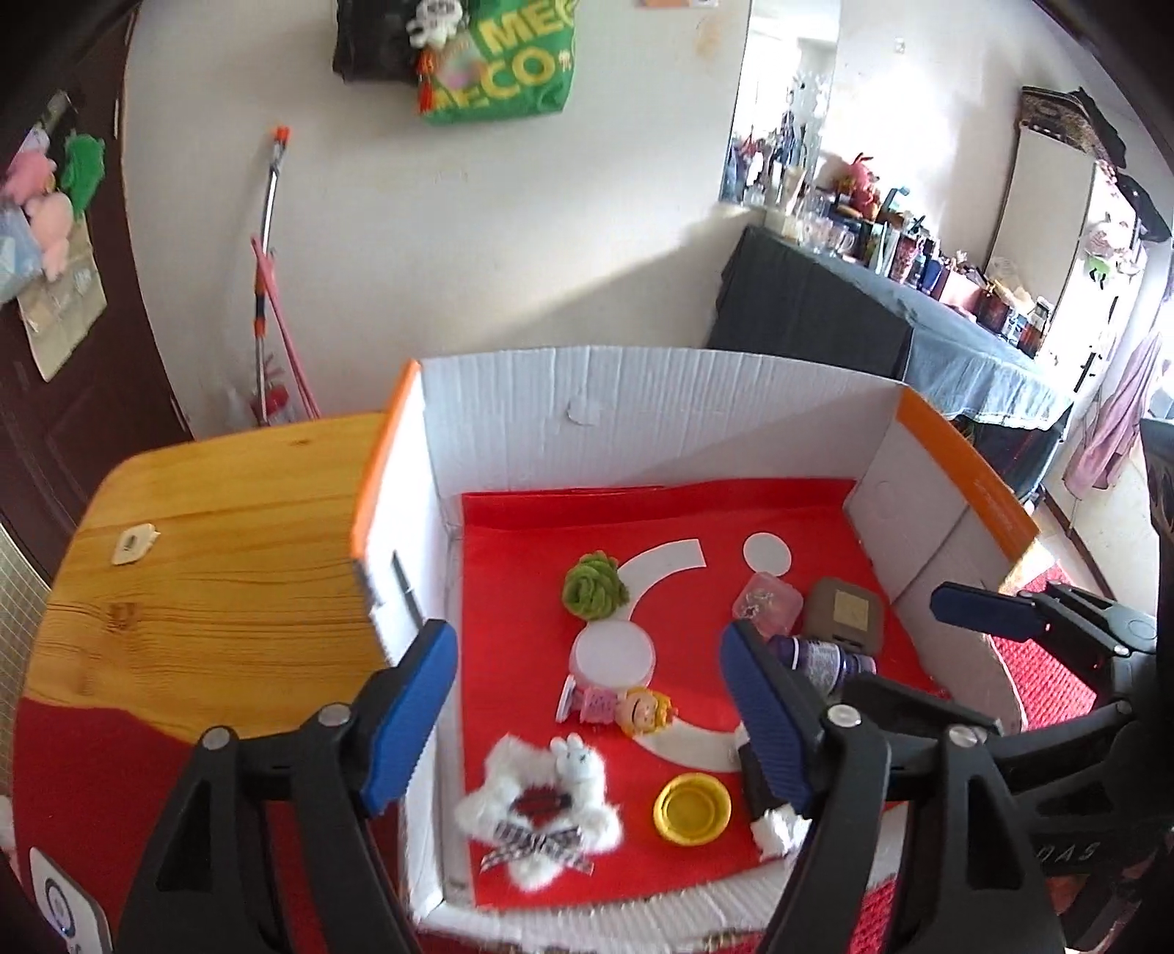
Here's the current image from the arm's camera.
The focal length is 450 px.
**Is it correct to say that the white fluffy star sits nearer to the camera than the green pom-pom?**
yes

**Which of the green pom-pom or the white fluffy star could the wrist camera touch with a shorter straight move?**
the white fluffy star

